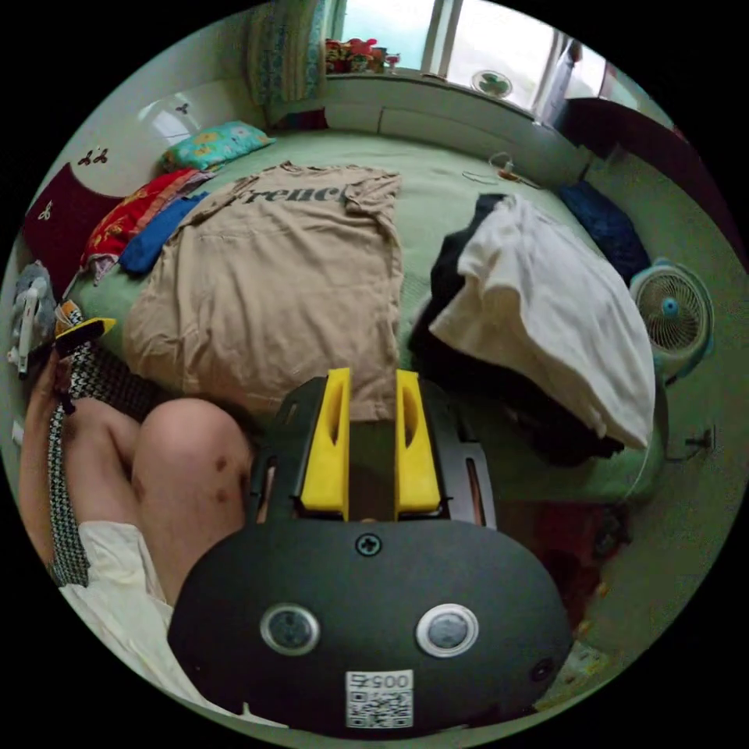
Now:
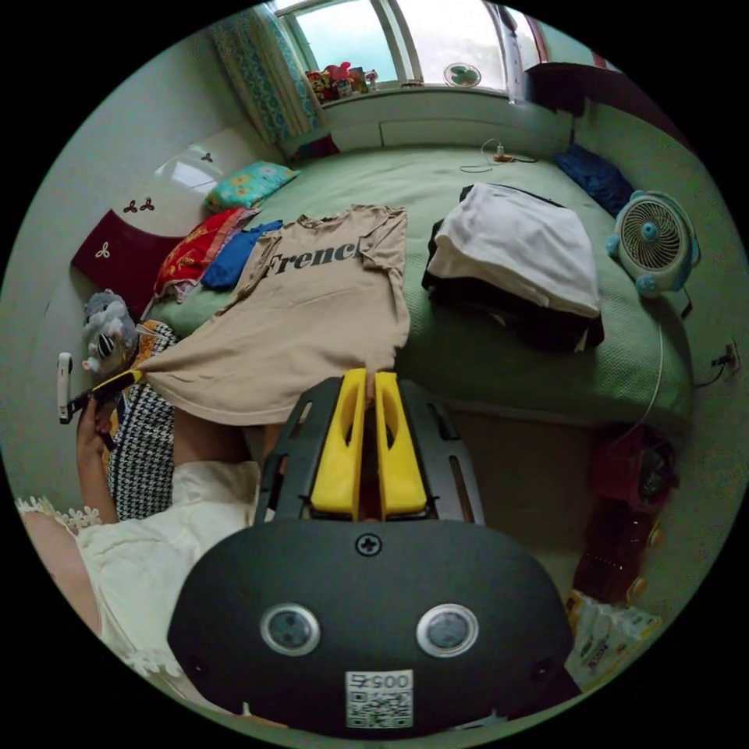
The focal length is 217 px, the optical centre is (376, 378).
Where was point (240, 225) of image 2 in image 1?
[185, 190]
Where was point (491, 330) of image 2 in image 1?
[494, 425]
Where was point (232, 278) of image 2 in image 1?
[147, 261]
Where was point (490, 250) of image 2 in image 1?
[559, 327]
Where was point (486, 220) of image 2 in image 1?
[548, 261]
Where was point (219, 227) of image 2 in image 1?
[161, 190]
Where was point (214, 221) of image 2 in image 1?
[160, 182]
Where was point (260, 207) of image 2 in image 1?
[216, 171]
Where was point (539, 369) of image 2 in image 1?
[539, 478]
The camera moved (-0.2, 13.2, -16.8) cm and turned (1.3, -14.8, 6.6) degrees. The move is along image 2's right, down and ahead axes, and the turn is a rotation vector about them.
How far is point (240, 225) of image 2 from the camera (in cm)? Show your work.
In image 1: (185, 190)
Lens distortion: too large to triangulate
Depth: about 84.2 cm
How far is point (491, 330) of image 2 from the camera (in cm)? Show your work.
In image 1: (494, 425)
Lens distortion: too large to triangulate
Depth: about 36.5 cm
